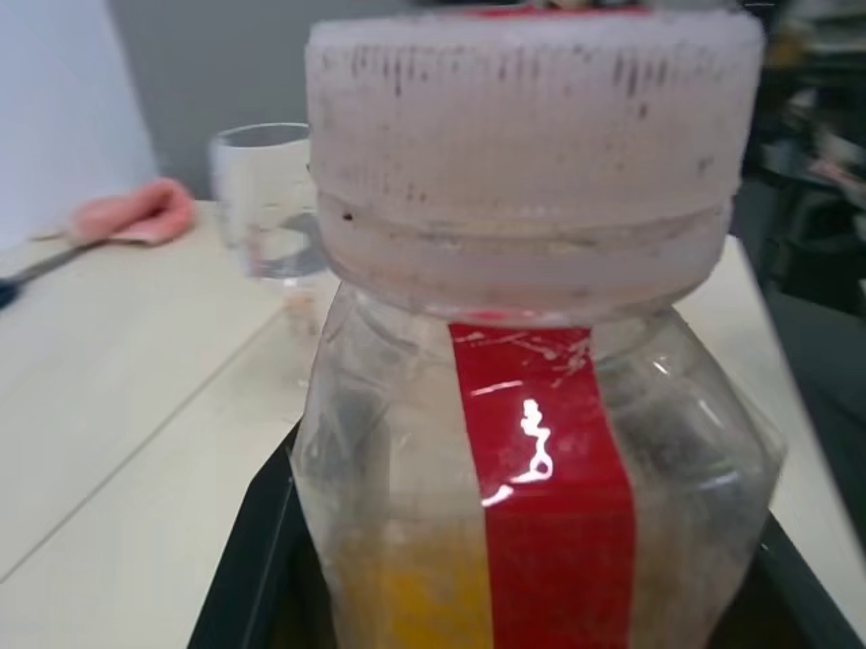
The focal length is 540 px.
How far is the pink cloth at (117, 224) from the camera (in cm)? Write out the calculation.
True size ≈ 13.3 cm
Edges: (73, 240), (192, 200)
Size in the image = √((192 − 73)² + (240 − 200)²) = 126 px
Depth = focal length × true size / size in the image = 540 × 13.3 / 126 = 57.0 cm
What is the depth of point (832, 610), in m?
0.06
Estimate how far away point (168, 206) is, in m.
0.63
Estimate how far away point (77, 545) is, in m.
0.26
